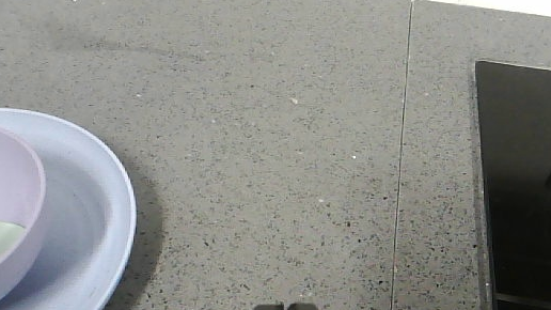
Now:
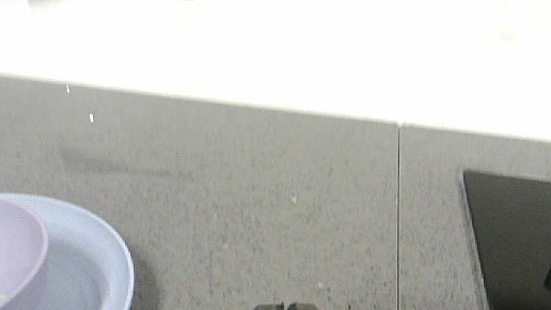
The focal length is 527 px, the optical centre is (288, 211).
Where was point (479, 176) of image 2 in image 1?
[493, 69]
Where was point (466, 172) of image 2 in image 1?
[478, 63]
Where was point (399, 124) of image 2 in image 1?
[412, 1]
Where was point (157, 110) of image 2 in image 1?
out of view
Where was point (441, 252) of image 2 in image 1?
[444, 161]
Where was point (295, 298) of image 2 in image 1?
[295, 215]
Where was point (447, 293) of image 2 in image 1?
[446, 207]
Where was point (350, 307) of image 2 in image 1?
[350, 224]
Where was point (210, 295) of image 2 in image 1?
[212, 213]
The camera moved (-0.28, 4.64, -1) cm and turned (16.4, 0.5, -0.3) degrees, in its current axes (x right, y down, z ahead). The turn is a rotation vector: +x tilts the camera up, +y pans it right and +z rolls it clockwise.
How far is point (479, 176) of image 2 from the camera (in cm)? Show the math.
In image 1: (493, 69)
Lens distortion: small
Without the rotation = (493, 69) rotated by (-16.4, -0.5, 0.3) degrees = (481, 224)
Parallax in y = 224 − 176 = 48 px
Pixels from centre = 224 − 211 = 13 px
Depth = (focal length × move down − pixels from centre × move ahead) ÷ parallax = (527 × 4.64 − 13 × (-1)) ÷ 48 = (2445.28 − (-13)) ÷ 48 = 2458.28 ÷ 48 = 51.2 cm
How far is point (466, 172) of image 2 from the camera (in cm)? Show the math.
In image 1: (478, 63)
Lens distortion: small
Without the rotation = (478, 63) rotated by (-16.4, -0.5, 0.3) degrees = (466, 219)
Parallax in y = 219 − 172 = 47 px
Pixels from centre = 219 − 211 = 8 px
Depth = (focal length × move down − pixels from centre × move ahead) ÷ parallax = (527 × 4.64 − 8 × (-1)) ÷ 47 = (2445.28 − (-8)) ÷ 47 = 2453.28 ÷ 47 = 52.2 cm
